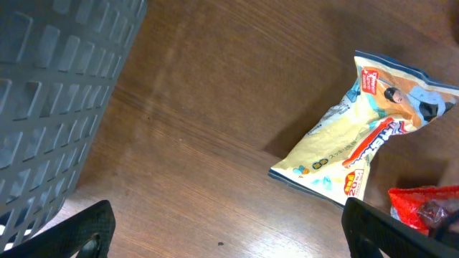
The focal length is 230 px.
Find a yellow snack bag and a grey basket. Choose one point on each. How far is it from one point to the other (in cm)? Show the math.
Yellow snack bag: at (396, 99), depth ≈ 23.4 cm
Grey basket: at (67, 38), depth ≈ 15.8 cm
Offset across the image ≈ 28.2 cm
Depth offset = 23.4 - 15.8 = 7.6 cm
Total distance = sqrt(offset across the image^2 + depth offset^2) = sqrt(28.2^2 + 7.6^2) = 29.2 cm
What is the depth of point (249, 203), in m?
0.330
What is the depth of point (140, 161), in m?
0.319
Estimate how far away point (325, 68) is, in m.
0.310
